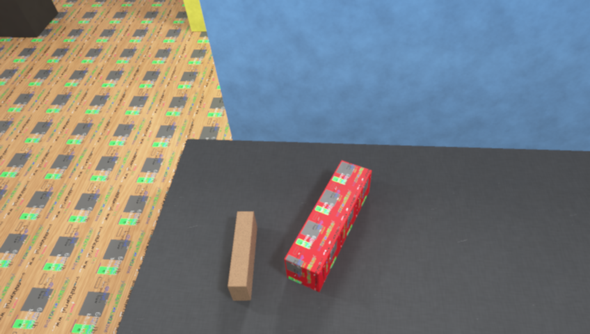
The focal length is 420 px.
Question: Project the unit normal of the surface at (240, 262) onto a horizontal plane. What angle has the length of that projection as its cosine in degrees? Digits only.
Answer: 90

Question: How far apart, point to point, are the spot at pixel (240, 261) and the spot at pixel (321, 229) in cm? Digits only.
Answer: 13

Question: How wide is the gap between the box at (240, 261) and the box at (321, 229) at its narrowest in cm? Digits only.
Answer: 6

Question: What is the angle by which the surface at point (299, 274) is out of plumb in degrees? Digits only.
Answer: 0

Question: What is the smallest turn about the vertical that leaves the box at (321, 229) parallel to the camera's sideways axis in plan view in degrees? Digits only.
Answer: 63

